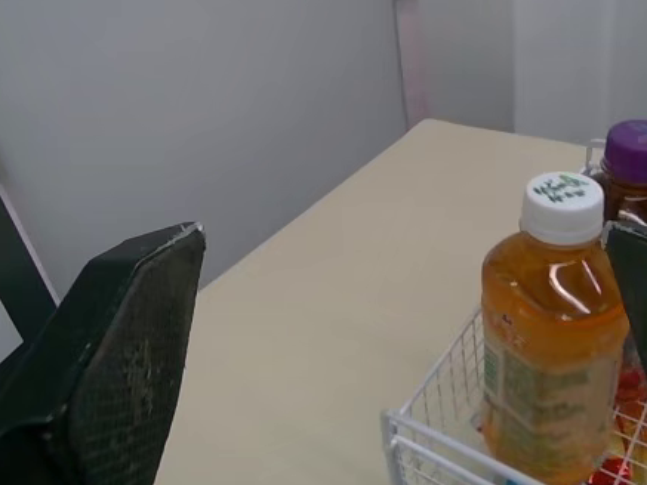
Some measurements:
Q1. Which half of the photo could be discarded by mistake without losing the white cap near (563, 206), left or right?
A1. Left

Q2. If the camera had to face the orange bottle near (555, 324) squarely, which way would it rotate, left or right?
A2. Right

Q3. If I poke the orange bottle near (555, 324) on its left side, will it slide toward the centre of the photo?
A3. No

